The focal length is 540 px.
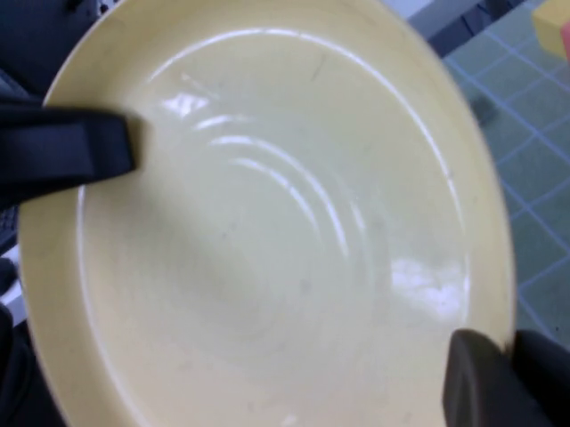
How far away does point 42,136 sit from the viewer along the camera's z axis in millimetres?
178

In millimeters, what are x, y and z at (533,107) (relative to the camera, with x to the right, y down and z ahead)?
(188, -89, 410)

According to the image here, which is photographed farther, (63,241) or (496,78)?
(496,78)

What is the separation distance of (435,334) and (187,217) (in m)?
0.088

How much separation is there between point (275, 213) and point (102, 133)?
0.219ft

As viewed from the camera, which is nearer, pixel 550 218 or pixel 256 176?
pixel 256 176

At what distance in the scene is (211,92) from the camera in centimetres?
16.7

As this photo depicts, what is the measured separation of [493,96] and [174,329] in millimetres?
357

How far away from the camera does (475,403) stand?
9.0 cm

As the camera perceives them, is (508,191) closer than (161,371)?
No

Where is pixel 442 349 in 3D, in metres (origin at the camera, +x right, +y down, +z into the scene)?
(0.039, 0.030, 0.132)

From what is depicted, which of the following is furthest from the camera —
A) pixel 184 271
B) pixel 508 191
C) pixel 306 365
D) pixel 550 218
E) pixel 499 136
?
pixel 499 136

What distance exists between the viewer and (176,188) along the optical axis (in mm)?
180

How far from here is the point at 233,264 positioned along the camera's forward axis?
17.0cm

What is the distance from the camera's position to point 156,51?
0.170 meters

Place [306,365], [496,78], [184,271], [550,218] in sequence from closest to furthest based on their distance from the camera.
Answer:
[306,365] → [184,271] → [550,218] → [496,78]

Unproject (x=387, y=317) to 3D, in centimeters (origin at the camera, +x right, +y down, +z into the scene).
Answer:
(2.7, 2.4, 14.2)

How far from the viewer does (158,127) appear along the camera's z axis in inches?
7.05

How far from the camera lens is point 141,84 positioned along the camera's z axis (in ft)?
0.583

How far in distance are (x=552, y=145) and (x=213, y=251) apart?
0.993 feet

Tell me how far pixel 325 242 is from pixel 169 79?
73mm

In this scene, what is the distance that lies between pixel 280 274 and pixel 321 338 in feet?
0.073

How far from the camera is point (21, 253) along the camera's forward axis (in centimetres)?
19.5
